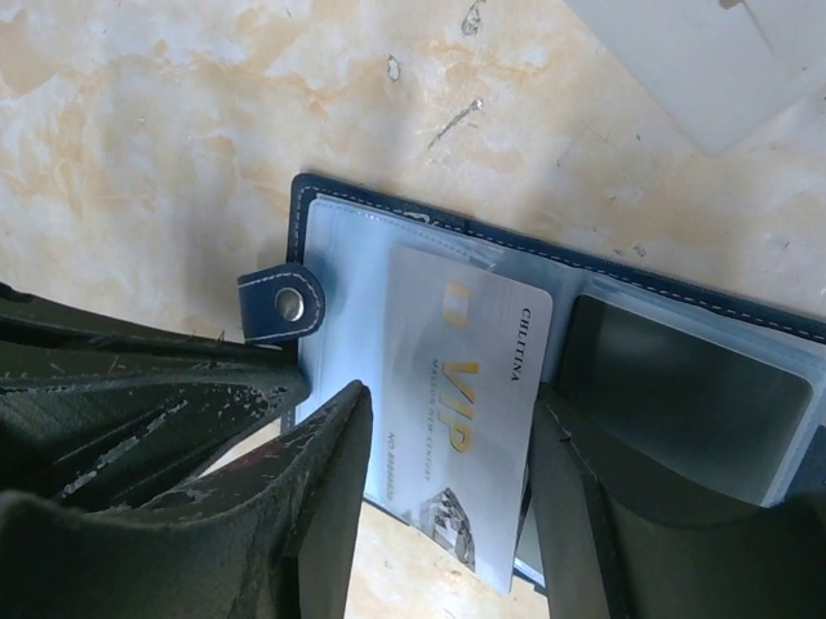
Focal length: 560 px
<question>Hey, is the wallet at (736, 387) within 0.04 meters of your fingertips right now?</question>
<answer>nope</answer>
